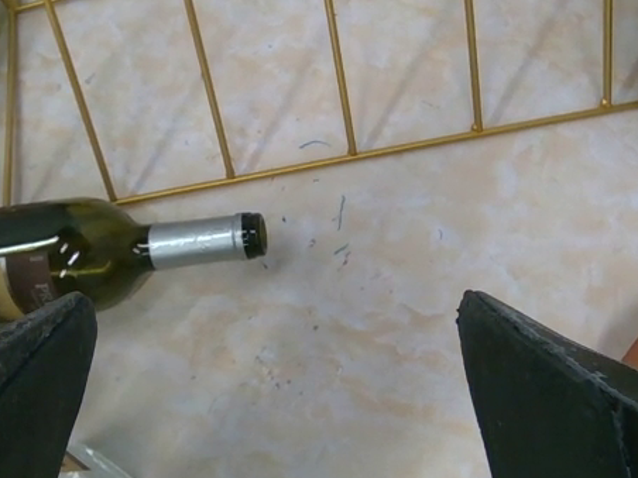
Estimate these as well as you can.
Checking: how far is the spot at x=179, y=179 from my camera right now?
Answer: Estimated at 43.1 centimetres.
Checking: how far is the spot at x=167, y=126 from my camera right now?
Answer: Estimated at 44.6 centimetres.
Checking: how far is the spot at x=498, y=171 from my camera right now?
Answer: Estimated at 40.9 centimetres.
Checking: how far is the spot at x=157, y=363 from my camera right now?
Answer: Estimated at 39.4 centimetres.
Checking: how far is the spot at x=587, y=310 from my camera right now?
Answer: Estimated at 37.7 centimetres.
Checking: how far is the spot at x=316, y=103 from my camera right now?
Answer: Estimated at 43.8 centimetres.
